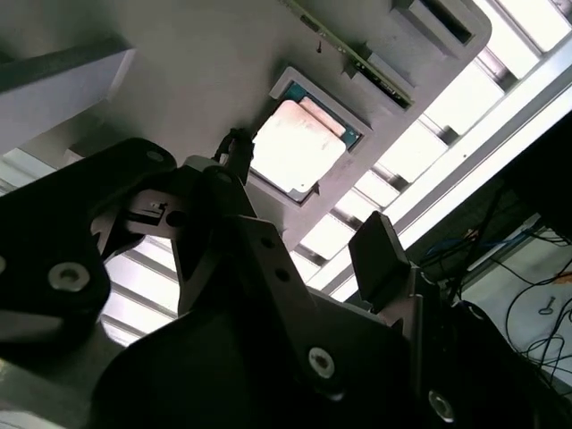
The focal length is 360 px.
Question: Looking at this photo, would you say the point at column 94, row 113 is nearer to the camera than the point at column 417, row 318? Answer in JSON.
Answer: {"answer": false}

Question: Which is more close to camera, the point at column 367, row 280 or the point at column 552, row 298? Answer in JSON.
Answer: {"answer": "point at column 367, row 280"}

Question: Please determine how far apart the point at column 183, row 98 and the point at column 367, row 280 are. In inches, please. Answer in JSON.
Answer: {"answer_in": 5.4}

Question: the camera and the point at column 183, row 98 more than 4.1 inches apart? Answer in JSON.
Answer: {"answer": true}

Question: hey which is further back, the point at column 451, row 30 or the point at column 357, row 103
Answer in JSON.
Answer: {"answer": "point at column 357, row 103"}

